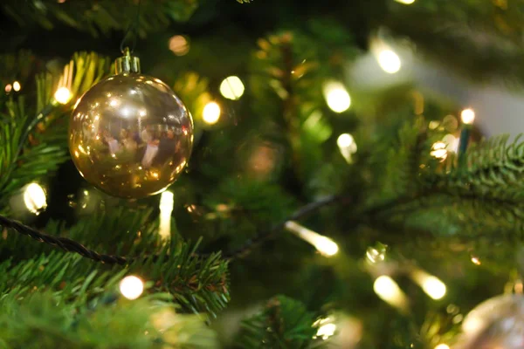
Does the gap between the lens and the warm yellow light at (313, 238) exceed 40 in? no
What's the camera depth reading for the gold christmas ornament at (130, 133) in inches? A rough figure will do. Roughly 14 in.
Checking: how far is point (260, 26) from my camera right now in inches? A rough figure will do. It's about 23 in away.
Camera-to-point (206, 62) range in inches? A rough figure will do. I'd estimate 21 in.
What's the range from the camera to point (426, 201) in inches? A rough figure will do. Its depth is about 17 in.
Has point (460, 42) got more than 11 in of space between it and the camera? yes
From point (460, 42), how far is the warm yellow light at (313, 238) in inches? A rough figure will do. It comes to 9 in.
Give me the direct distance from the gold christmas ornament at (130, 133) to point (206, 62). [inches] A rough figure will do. Around 7 in.
